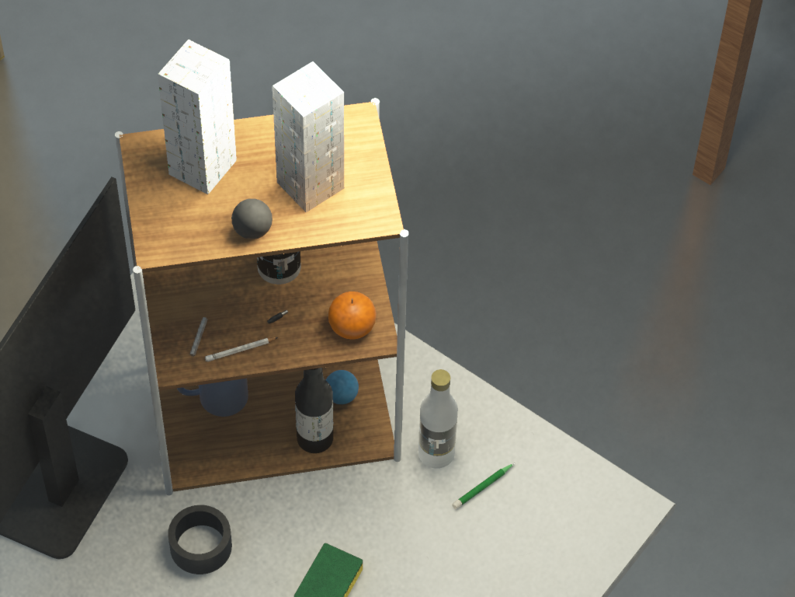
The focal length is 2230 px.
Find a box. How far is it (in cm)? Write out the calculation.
Pixel: (309, 136)
Edges: (275, 138), (343, 135)
Span in pixels = √((343 - 275)² + (138 - 135)²) = 68 px
Real span ≈ 9.5 cm
Depth = focal length × real span / span in pixels = 2230 × 9.5 / 68 = 311.5 cm
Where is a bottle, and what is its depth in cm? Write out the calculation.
Pixel: (438, 423)
Edges: (420, 417), (456, 420)
Span in pixels = √((456 - 420)² + (420 - 417)²) = 36 px
Real span ≈ 5.8 cm
Depth = focal length × real span / span in pixels = 2230 × 5.8 / 36 = 359.3 cm
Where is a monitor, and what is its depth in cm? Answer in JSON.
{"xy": [53, 381], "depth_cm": 340.1}
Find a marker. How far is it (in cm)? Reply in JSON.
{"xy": [480, 487], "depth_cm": 359.7}
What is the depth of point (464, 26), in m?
5.237
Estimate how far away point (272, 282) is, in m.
3.438
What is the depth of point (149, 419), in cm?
367.2
